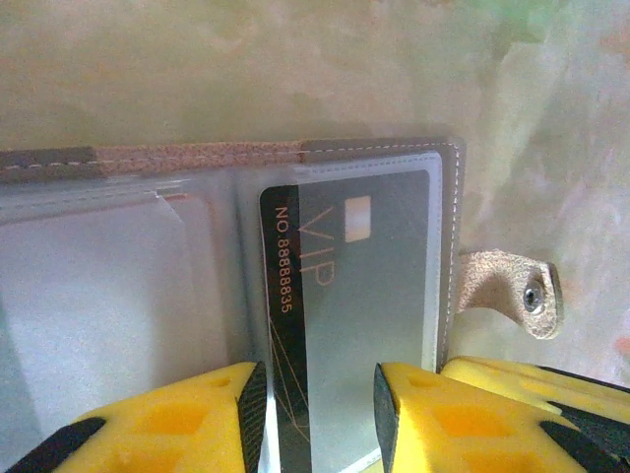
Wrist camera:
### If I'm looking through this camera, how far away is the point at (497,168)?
The z-distance from the camera to the point at (497,168) is 0.140 m.

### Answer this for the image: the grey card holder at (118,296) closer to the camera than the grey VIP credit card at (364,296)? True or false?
True.

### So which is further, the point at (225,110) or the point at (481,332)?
Of the two, the point at (225,110) and the point at (481,332), the farther is the point at (481,332).

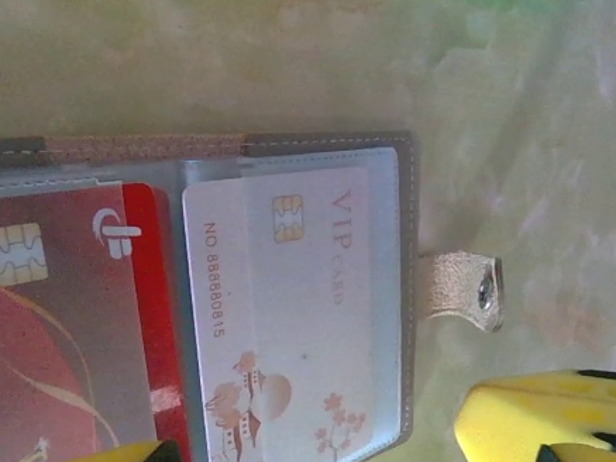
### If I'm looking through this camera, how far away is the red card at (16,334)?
The z-distance from the camera to the red card at (16,334) is 0.107 m.

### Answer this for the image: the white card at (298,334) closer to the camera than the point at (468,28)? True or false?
True.

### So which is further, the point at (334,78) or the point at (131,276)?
Of the two, the point at (334,78) and the point at (131,276), the farther is the point at (334,78).

